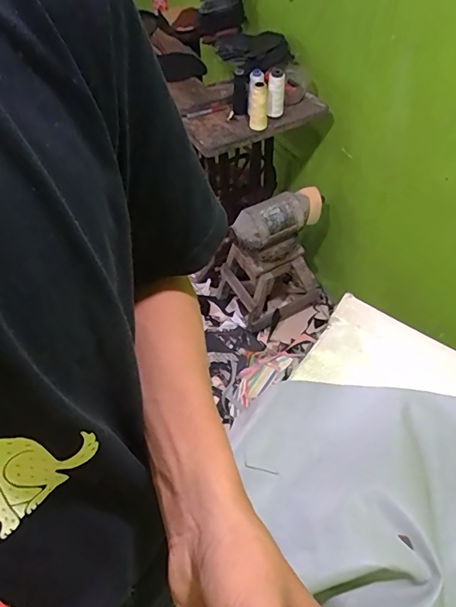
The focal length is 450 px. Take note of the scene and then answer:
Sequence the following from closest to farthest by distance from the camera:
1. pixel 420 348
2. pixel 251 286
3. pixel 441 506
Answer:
pixel 441 506, pixel 420 348, pixel 251 286

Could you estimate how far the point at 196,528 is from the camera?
0.840 ft

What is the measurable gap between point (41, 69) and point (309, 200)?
3.824ft

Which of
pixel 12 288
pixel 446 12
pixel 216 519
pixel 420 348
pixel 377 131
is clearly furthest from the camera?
pixel 377 131

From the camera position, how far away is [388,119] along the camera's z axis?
45.57 inches

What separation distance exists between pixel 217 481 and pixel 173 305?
0.517 ft

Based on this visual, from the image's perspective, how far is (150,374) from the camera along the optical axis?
0.338 meters

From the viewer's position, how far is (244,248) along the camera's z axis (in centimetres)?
136.1

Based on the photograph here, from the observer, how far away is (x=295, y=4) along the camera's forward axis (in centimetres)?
127.9

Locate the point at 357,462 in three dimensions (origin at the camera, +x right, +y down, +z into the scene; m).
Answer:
(0.175, 0.214, 0.606)

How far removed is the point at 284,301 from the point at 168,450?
1.418 metres

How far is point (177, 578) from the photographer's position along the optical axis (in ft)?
0.841

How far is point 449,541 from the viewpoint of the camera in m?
0.569

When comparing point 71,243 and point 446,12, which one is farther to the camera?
point 446,12

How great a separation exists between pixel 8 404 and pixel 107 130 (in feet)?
0.505

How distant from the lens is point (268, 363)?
147.2cm

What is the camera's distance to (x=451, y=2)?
33.94 inches

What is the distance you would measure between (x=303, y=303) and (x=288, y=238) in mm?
381

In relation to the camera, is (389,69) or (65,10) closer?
(65,10)

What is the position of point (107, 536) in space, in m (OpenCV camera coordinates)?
(-0.086, 0.165, 0.319)

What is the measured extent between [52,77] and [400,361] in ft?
2.175

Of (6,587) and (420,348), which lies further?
(420,348)

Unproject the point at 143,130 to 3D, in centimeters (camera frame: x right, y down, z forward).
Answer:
(-5.1, -10.5, 27.3)
